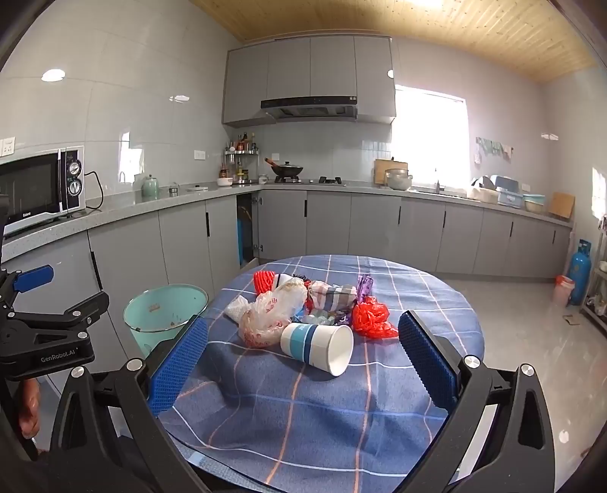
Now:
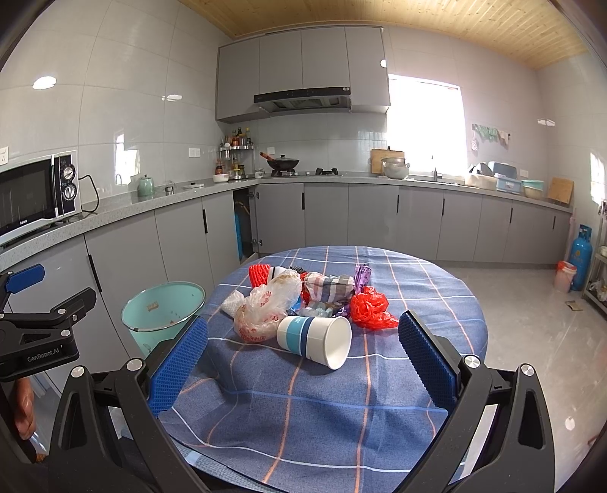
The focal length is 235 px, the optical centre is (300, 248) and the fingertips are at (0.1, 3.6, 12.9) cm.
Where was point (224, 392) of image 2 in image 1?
[226, 395]
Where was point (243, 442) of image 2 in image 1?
[244, 445]
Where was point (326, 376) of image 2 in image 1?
[328, 382]
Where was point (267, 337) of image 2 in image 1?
[271, 343]
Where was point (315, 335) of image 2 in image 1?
[319, 343]
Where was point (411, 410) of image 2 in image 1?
[409, 417]
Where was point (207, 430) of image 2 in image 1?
[209, 433]
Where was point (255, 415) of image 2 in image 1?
[258, 419]
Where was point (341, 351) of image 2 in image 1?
[343, 358]
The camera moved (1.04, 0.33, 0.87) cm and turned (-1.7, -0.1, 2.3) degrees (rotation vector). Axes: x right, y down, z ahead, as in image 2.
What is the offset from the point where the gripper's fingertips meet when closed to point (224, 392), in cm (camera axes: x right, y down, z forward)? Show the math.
In image 1: (226, 395)
Lens distortion: too large to triangulate
Depth ≈ 26.3 cm
Right of the camera ≈ -10.2 cm
Down from the camera ≈ 19.4 cm
Offset = (right, down, depth) − fingertips = (-10.2, 19.4, 26.3) − (0.1, 3.6, 12.9) = (-10.3, 15.8, 13.4) cm
Between the fingers? no
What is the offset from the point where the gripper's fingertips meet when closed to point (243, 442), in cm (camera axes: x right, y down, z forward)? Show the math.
In image 1: (244, 445)
Lens distortion: too large to triangulate
Depth ≈ 19.0 cm
Right of the camera ≈ -6.4 cm
Down from the camera ≈ 21.8 cm
Offset = (right, down, depth) − fingertips = (-6.4, 21.8, 19.0) − (0.1, 3.6, 12.9) = (-6.5, 18.2, 6.1) cm
Between the fingers? no
